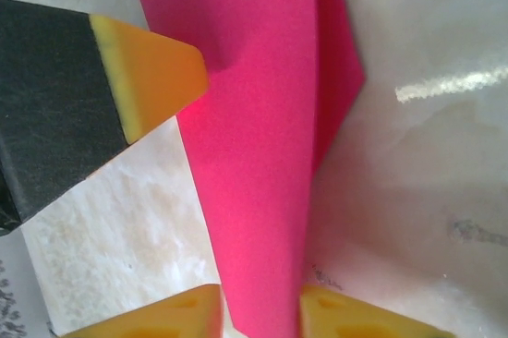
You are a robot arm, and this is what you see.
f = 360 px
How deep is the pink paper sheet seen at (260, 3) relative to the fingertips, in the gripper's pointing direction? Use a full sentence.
Along where the gripper points, the separation between its tips and the pink paper sheet seen at (260, 3) is 5.1 cm.

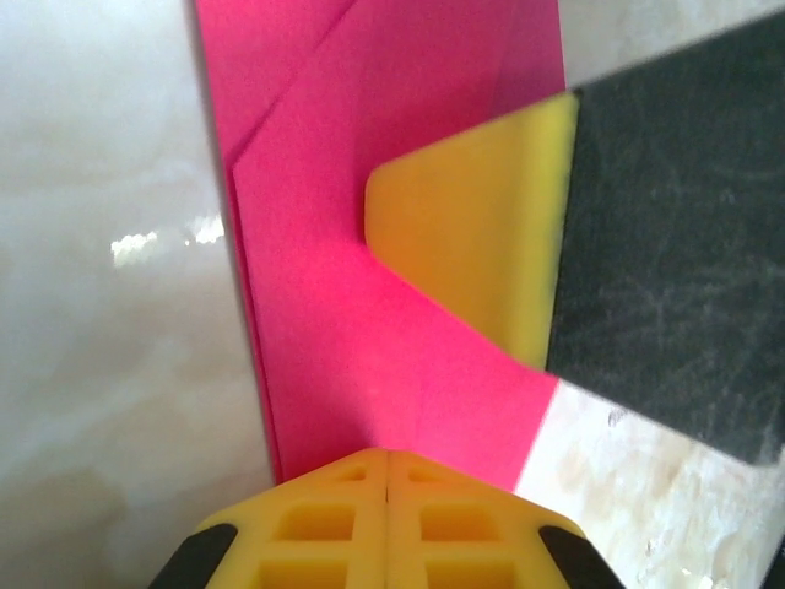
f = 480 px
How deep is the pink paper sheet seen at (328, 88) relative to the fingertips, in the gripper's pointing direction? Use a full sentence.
Along where the gripper points, the separation between its tips and the pink paper sheet seen at (328, 88) is 2.1 cm.

